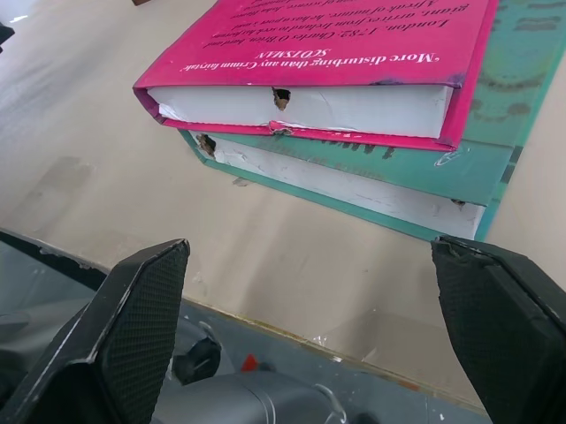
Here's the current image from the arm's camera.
Input: please estimate depth for the pink cover located at x=354, y=40
Output: Approx. 5.5 inches
Input: The spot at pixel x=395, y=224 and the spot at pixel x=487, y=122: which is further from the camera?
Output: The spot at pixel x=395, y=224
Input: From this vantage point, how far off is the spot at pixel x=242, y=246?
Output: Approx. 7.0 inches
Input: Pick the farther one: the spot at pixel x=338, y=126 or the spot at pixel x=141, y=261.
Output: The spot at pixel x=338, y=126
Input: Could you estimate how far the spot at pixel x=260, y=115 is from the camera?
Output: Approx. 6.2 inches
Input: What is the distance between the camera and the spot at pixel x=523, y=263?
Output: Approx. 2.8 inches
Input: Based on this photo, what's the distance between the pink cover located at x=354, y=40 and the spot at pixel x=395, y=224?
Output: Approx. 3.1 inches
Input: The spot at pixel x=338, y=126 and the spot at pixel x=260, y=115: distance?
Output: Approx. 1.5 inches
